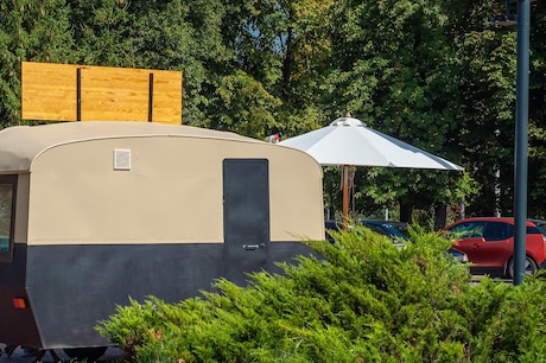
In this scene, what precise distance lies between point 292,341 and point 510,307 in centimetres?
167

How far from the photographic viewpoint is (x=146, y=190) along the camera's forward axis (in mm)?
12116

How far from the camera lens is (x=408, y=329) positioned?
9241 millimetres

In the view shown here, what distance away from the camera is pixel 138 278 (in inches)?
472

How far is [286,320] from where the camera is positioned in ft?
31.8

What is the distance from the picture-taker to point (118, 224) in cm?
1195

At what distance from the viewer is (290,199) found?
12.8 metres

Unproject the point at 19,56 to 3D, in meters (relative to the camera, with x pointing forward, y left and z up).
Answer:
(44.38, 9.12, 4.51)

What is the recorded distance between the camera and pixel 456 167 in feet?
74.0

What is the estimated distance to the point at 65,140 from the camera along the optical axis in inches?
464

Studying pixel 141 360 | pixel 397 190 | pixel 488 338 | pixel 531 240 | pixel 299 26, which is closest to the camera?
pixel 488 338

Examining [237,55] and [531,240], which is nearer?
[531,240]

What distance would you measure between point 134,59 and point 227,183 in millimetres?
35309

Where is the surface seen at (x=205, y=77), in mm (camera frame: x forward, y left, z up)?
(49383, 2679, 4150)

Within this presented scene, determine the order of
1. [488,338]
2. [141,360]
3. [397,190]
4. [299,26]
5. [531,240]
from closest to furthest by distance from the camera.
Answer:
1. [488,338]
2. [141,360]
3. [531,240]
4. [397,190]
5. [299,26]

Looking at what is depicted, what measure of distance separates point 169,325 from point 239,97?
1617 inches

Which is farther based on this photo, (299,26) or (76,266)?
(299,26)

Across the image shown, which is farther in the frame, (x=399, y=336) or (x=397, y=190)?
(x=397, y=190)

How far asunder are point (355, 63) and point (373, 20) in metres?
1.79

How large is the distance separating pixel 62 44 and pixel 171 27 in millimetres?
4508

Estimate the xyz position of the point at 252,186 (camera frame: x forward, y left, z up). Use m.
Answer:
(12.64, 0.21, -0.05)

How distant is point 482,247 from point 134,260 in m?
21.7

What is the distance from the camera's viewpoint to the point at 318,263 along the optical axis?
10.2m
